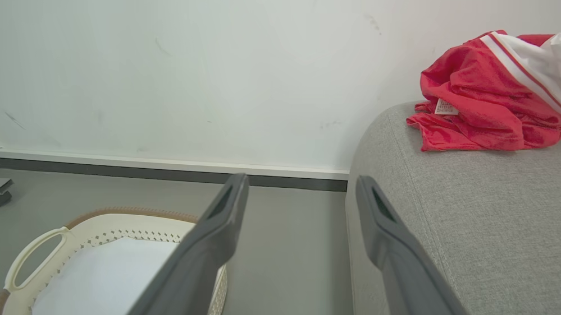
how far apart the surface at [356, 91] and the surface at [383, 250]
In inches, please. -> Looks like 22.0 in.
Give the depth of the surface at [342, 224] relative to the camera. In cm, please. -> The camera is 66.6 cm from the surface at [342, 224].
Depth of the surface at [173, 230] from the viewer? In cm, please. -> I'd say 53.0 cm.
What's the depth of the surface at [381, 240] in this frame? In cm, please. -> Maybe 8.0 cm.
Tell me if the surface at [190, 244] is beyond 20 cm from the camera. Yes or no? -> No
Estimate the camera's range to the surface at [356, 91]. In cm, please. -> Around 59.3 cm.
